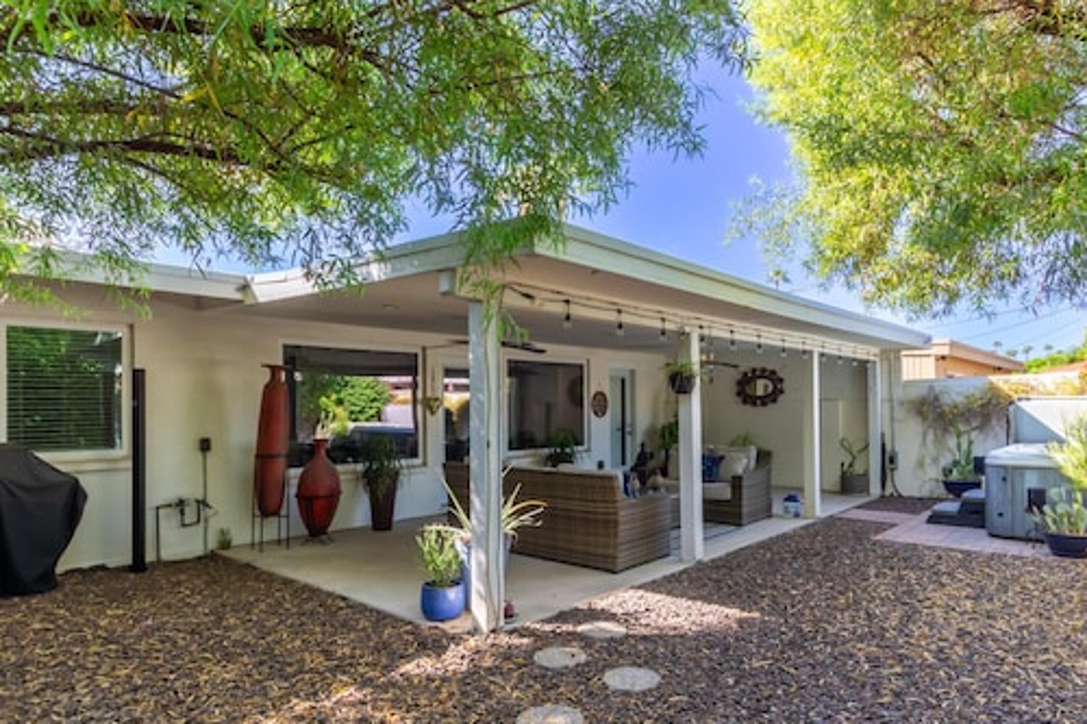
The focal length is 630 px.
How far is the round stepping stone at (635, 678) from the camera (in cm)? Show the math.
Edge pixels: (602, 678), (660, 681)
True span ≈ 32.3 cm
Span in the image = √((660 − 602)² + (681 − 678)²) = 58 px
Depth = focal length × true span / span in the image = 630 × 32.3 / 58 = 350.8 cm
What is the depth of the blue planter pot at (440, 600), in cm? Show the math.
Edge pixels: (419, 602), (466, 602)
True span ≈ 33.1 cm
Span in the image = 466 − 419 = 47 px
Depth = focal length × true span / span in the image = 630 × 33.1 / 47 = 443.7 cm
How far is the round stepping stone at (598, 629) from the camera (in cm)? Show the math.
Edge pixels: (576, 630), (626, 630)
True span ≈ 34.6 cm
Span in the image = 626 − 576 = 50 px
Depth = focal length × true span / span in the image = 630 × 34.6 / 50 = 436.0 cm
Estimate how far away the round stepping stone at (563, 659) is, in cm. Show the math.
Edge pixels: (532, 656), (586, 659)
True span ≈ 32.8 cm
Span in the image = √((586 − 532)² + (659 − 656)²) = 54 px
Depth = focal length × true span / span in the image = 630 × 32.8 / 54 = 382.7 cm
